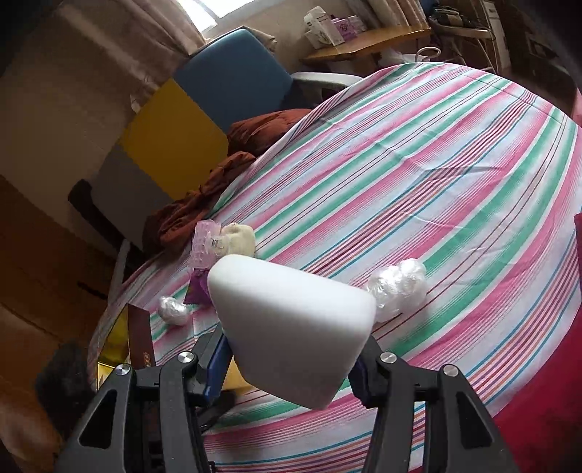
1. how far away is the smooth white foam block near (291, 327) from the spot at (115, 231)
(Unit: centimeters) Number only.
136
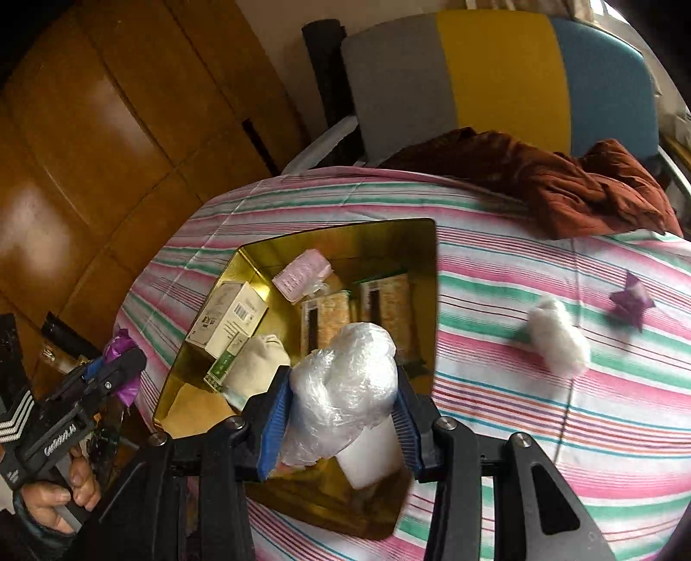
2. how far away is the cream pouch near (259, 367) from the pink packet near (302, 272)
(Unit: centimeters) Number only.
13
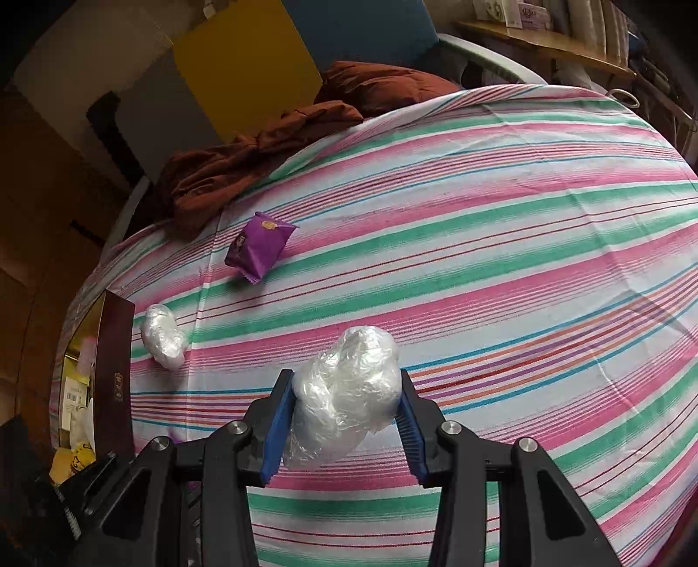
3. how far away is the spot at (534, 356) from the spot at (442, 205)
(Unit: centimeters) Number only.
13
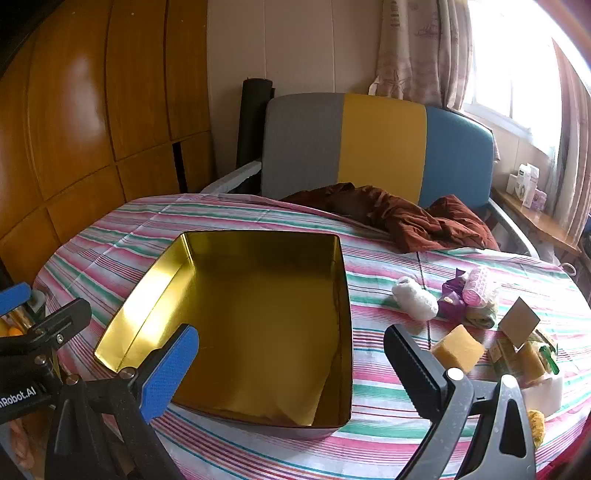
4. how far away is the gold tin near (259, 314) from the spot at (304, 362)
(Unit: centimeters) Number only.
9
